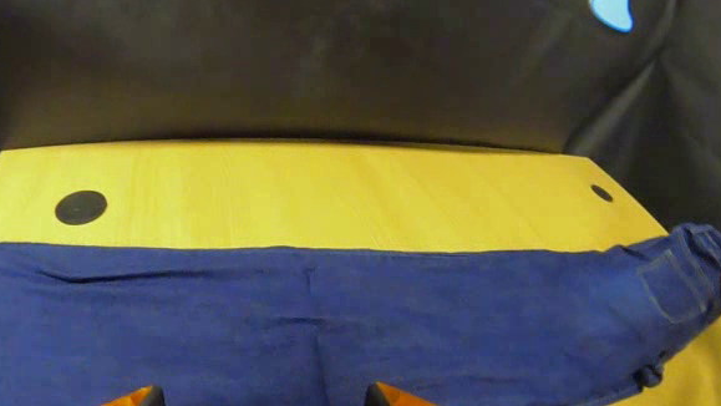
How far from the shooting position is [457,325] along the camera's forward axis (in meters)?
0.319

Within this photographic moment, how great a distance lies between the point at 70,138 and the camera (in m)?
0.369

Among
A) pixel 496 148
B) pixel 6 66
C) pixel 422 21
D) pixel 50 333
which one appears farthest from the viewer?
pixel 496 148

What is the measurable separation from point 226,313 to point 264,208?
0.142 meters

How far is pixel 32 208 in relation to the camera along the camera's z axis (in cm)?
28.7

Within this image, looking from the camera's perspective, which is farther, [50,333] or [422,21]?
[422,21]

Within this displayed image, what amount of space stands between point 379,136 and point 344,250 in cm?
23.9

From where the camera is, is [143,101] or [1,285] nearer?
[1,285]

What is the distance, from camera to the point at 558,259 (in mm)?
440

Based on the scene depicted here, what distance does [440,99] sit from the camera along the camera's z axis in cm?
51.4

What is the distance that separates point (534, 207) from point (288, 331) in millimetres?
413

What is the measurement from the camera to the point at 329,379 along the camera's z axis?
246 millimetres

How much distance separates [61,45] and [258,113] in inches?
9.52

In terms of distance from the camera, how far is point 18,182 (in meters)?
0.305

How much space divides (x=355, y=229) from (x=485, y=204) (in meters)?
0.199

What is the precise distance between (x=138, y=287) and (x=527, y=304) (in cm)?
35.2

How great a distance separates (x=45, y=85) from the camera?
1.004 feet

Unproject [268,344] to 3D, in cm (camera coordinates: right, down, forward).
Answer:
(-6.1, 11.2, 25.6)

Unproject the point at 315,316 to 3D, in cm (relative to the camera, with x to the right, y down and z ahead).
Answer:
(-3.2, 9.7, 28.7)

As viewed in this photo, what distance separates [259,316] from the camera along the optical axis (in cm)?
27.2

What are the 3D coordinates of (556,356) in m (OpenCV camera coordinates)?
(0.189, 0.151, 0.312)

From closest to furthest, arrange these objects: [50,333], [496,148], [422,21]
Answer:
[50,333] → [422,21] → [496,148]
